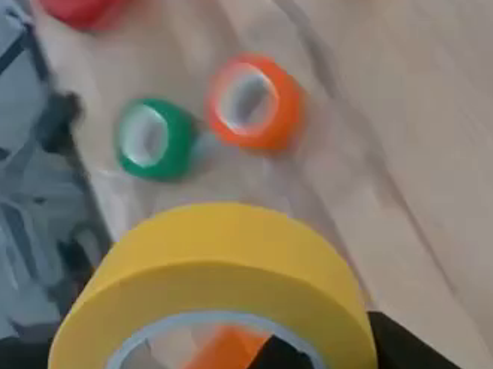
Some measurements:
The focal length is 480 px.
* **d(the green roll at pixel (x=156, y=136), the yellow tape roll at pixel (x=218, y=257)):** 31.1 centimeters
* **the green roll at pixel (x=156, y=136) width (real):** 6.1 centimeters
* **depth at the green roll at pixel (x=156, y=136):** 36.0 centimeters
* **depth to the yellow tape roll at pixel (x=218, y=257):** 7.4 centimeters
